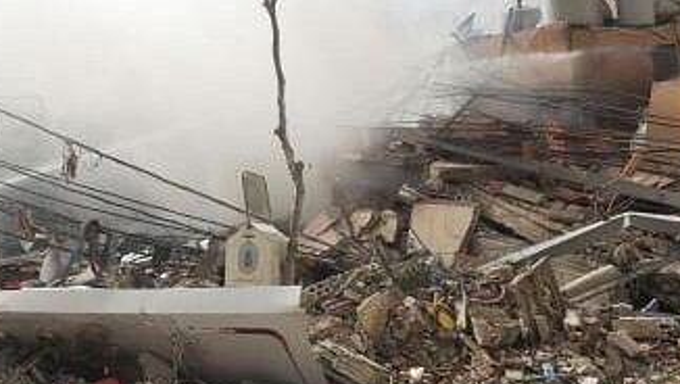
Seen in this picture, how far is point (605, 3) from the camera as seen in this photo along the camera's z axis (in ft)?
52.0

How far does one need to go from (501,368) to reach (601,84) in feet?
31.8

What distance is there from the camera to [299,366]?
183 inches

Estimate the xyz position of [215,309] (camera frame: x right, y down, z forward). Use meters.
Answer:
(-0.75, 0.70, 4.48)

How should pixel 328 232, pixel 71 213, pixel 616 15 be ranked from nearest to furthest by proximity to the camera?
pixel 328 232 < pixel 71 213 < pixel 616 15

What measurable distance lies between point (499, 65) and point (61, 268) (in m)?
9.59

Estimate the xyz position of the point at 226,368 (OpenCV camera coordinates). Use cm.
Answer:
(-74, 114, 487)

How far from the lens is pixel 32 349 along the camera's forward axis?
530cm

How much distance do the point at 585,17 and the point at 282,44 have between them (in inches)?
264

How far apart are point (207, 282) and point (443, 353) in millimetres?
3608

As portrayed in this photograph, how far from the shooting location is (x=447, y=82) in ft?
48.9

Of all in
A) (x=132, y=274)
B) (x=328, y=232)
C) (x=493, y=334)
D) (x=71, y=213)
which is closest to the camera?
(x=493, y=334)

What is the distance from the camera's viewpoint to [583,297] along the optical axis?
7.95m

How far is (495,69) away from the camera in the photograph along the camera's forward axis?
15.1 meters

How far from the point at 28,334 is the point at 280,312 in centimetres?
215

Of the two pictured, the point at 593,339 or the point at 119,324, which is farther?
the point at 593,339

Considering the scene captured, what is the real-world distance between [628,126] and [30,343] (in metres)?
10.4

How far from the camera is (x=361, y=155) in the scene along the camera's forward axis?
12.3 metres

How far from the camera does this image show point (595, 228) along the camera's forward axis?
7280mm

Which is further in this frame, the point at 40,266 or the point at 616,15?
the point at 616,15

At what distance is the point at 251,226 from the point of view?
8.29 m

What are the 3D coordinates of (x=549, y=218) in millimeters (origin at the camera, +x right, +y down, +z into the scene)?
(2660, 326, 10022)

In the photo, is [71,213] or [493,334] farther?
[71,213]
